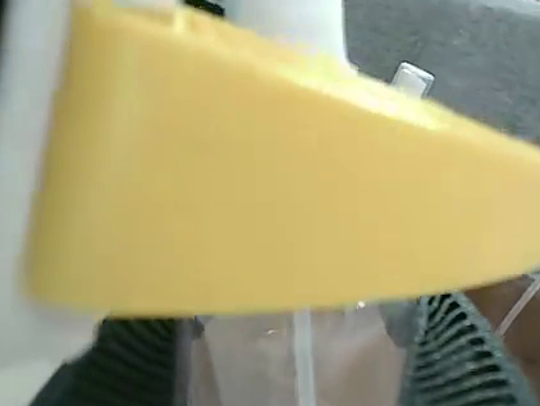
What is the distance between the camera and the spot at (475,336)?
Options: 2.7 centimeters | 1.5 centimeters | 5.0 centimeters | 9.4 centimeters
9.4 centimeters
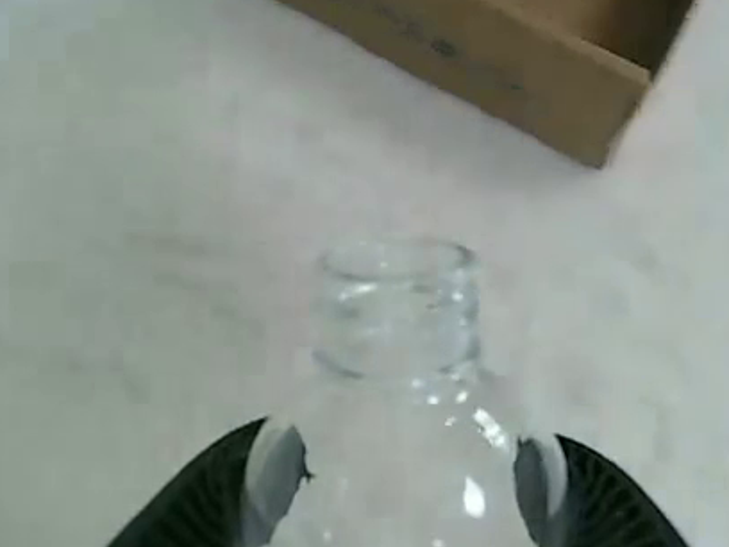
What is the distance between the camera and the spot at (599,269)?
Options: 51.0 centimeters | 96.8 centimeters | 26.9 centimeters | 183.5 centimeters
26.9 centimeters
